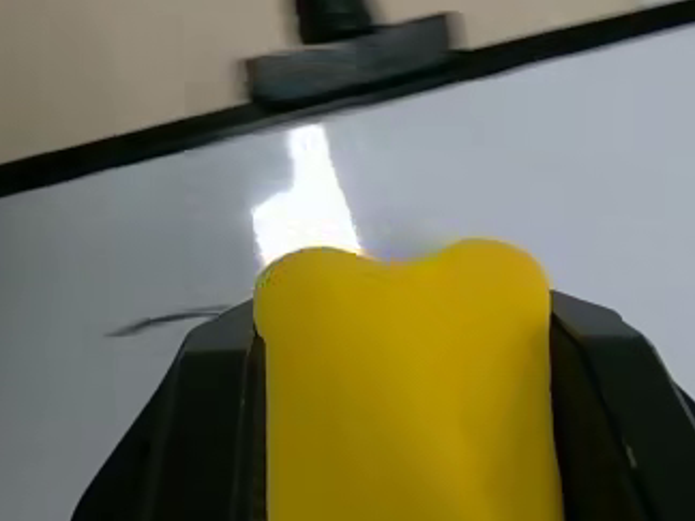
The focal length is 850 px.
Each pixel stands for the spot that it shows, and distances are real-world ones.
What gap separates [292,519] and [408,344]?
20mm

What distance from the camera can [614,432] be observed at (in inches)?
2.82

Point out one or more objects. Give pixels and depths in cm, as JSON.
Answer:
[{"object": "eraser", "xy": [412, 489], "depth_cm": 7.6}]

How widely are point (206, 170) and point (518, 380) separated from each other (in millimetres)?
55

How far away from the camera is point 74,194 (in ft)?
0.373

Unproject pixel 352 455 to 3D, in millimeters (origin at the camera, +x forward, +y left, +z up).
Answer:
(77, 0, -18)

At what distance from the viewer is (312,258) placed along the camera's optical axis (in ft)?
0.285

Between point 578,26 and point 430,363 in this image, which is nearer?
point 430,363

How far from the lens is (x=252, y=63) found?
12.0cm

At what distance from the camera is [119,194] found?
11.4 centimetres

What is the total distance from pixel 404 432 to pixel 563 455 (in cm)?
1.5

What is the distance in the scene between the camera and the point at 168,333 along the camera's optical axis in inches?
4.26

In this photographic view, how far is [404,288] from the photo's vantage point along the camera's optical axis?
85 mm

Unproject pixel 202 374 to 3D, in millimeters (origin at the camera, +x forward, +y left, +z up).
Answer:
(79, 14, -11)

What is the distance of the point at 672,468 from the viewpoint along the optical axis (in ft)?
0.223

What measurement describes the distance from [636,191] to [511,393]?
0.051 m

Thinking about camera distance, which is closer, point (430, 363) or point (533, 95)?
point (430, 363)
